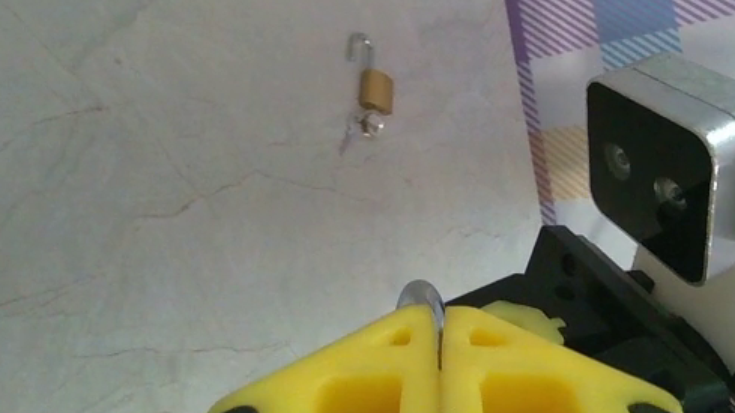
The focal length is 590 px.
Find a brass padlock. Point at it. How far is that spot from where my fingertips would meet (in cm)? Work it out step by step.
Where the fingertips would meet: at (439, 342), depth ≈ 9.3 cm
Brass padlock: at (375, 95), depth ≈ 38.1 cm
Ahead = object depth - fingertip depth = 38.1 - 9.3 = 28.8 cm
Right of the fingertips ≈ -3.9 cm
Down from the fingertips ≈ -5.0 cm
Straight-line distance = √(ahead² + right² + down²) = √(28.8² + (-3.9)² + (-5.0)²) = 29.5 cm
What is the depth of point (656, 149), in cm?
12.9
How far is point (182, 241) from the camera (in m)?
0.249
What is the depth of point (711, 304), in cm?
15.0
